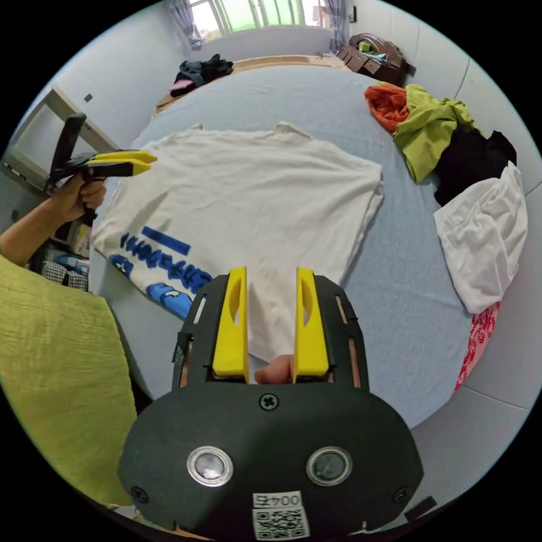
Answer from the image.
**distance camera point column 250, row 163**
Somewhere near 24.2 centimeters.

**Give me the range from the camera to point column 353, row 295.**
19.1 centimeters.

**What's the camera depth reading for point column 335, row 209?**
Close to 20.6 centimeters.

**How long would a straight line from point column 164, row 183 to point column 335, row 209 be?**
Just about 32.0 centimeters.

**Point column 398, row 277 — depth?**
Around 18.7 centimeters.

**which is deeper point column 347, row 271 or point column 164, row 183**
Point column 164, row 183 is the farther one.

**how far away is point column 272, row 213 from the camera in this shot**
21.8 centimeters, roughly.

